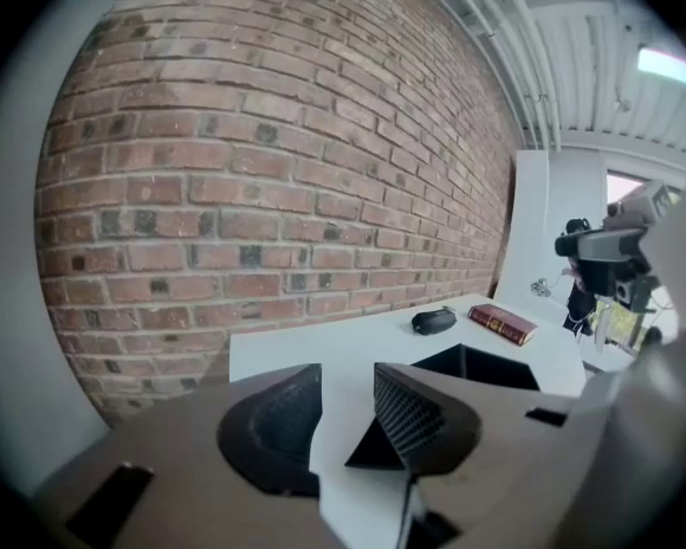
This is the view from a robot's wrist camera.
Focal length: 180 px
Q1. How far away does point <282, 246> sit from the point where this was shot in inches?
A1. 13.9 in.

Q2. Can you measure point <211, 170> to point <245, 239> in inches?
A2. 5.5 in.

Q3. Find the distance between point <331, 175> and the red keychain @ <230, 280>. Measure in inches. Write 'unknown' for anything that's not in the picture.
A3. unknown

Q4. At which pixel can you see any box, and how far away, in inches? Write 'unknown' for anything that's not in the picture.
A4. <476, 365>, 8.9 in

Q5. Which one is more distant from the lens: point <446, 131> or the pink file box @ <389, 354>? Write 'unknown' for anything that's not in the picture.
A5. unknown

